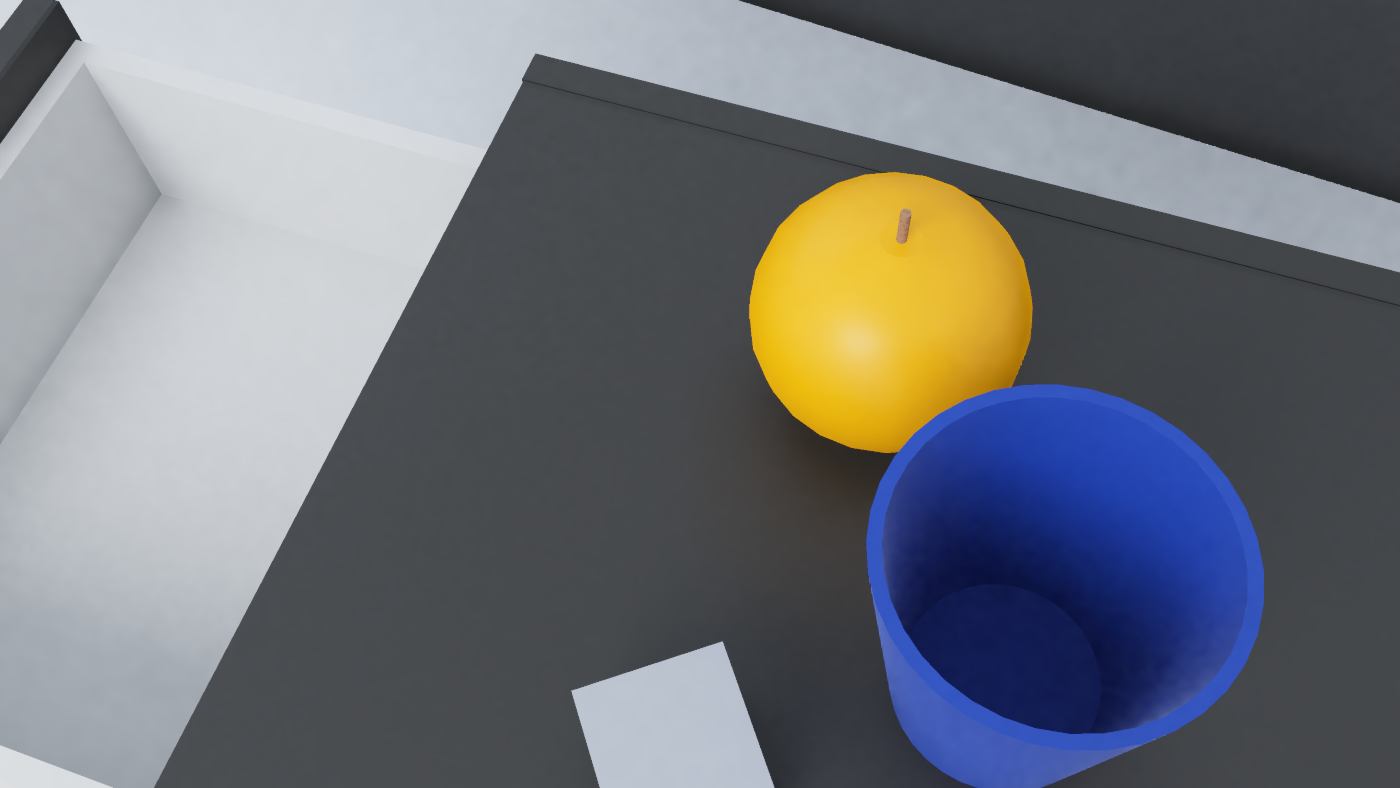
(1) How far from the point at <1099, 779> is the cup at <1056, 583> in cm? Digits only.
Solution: 4.5
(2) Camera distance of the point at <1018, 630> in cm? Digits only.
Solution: 34.3
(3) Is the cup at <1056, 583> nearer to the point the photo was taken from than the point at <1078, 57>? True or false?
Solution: True
